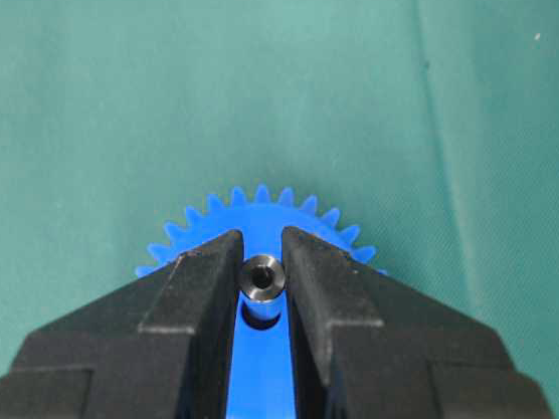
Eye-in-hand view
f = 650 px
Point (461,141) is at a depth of 268 mm.
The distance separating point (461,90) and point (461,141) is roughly 22 mm.
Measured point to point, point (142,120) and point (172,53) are 33 mm apart.
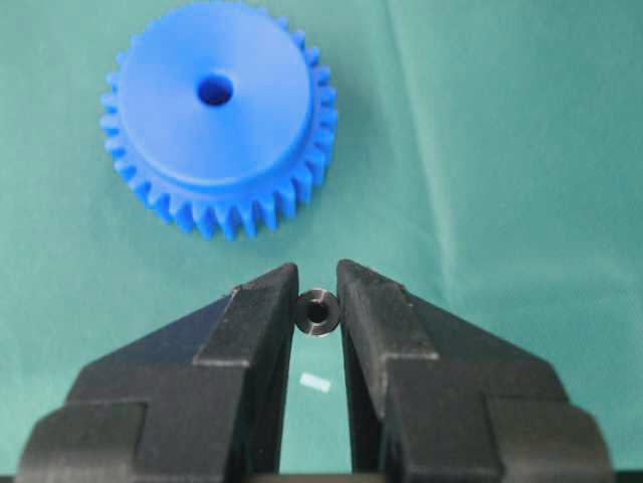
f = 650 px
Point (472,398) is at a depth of 81 mm.
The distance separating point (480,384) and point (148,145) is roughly 174 mm.
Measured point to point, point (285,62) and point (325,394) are 128 mm apart.
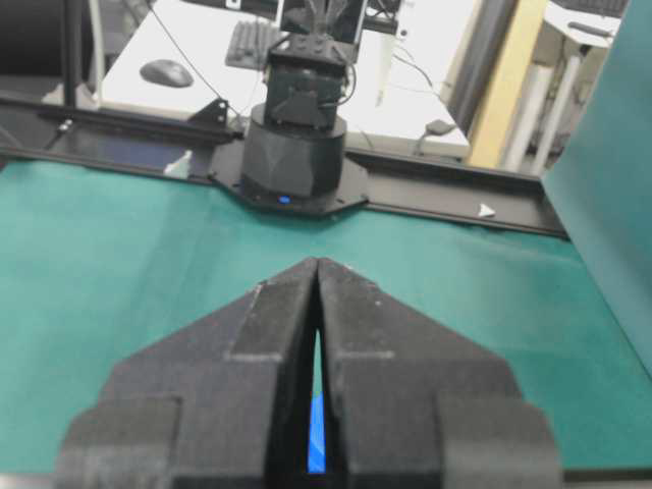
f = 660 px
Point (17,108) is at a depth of 835 mm.
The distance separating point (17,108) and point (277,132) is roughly 391 mm.
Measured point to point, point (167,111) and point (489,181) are 475 mm apart.
